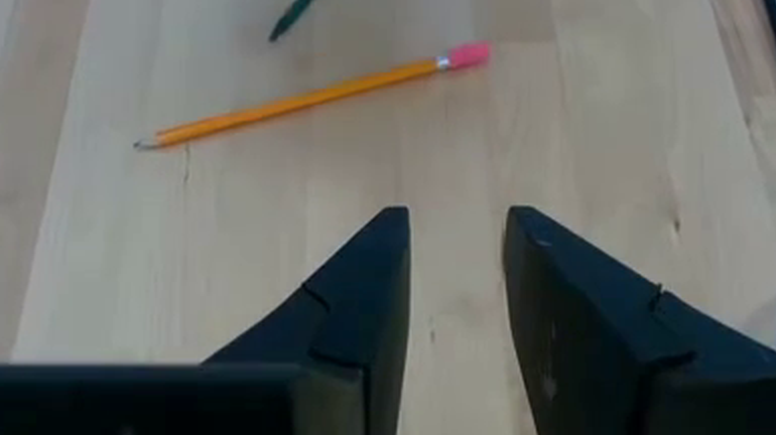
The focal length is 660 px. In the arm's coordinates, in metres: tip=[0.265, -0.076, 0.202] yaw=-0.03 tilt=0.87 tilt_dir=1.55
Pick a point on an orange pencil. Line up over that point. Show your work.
Orange pencil: at (468, 55)
Going straight down, the gripper lands at: (424, 411)
Offset right in the image ~ 0.027 m
Offset up in the image ~ 0.186 m
Image right, in the arm's axes = (cos(yaw), sin(yaw)) = (cos(-0.03), sin(-0.03)) = (1.000, -0.030)
Image up, in the arm's axes = (-sin(yaw), cos(yaw)) = (0.030, 1.000)
Move = offset right * image right + offset up * image up = 0.027 * (1.000, -0.030) + 0.186 * (0.030, 1.000) = (0.033, 0.185) m
Target = tip + move = (0.265, -0.076) + (0.033, 0.185) = (0.298, 0.109) m
Distance to move = sqrt(0.033**2 + 0.185**2) = 0.188 m
Lined up already (within 0.02 m)? 0.188 >= 0.02, so no
